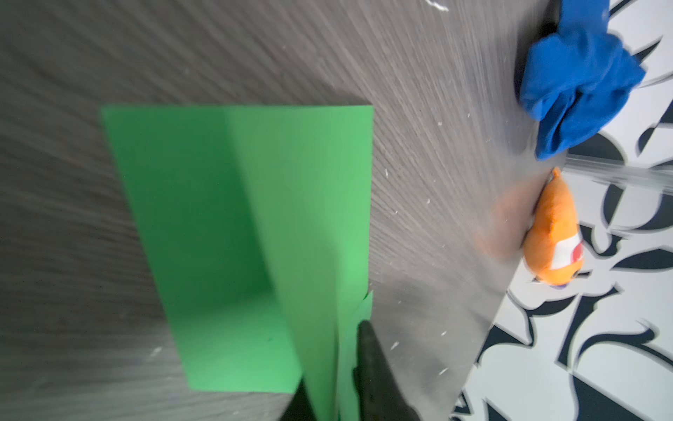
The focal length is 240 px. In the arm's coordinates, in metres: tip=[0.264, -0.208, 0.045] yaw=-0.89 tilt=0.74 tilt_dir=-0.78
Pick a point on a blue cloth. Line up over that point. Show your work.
Blue cloth: pixel (583, 73)
Going straight down, the gripper lands at: (295, 291)
Offset right in the image ~ 0.235 m
Offset up in the image ~ 0.099 m
Image right, in the arm's axes = (cos(yaw), sin(yaw)) = (cos(-0.89), sin(-0.89)) = (0.629, -0.777)
Image up, in the arm's axes = (-sin(yaw), cos(yaw)) = (0.777, 0.629)
Move = offset right * image right + offset up * image up = 0.235 * (0.629, -0.777) + 0.099 * (0.777, 0.629) = (0.225, -0.120) m
Target = tip + move = (0.264, -0.208) + (0.225, -0.120) = (0.489, -0.328) m
Length of the move = sqrt(0.225**2 + (-0.120)**2) = 0.255 m
Lined up before the move (within 0.02 m)? 0.255 >= 0.02, so no
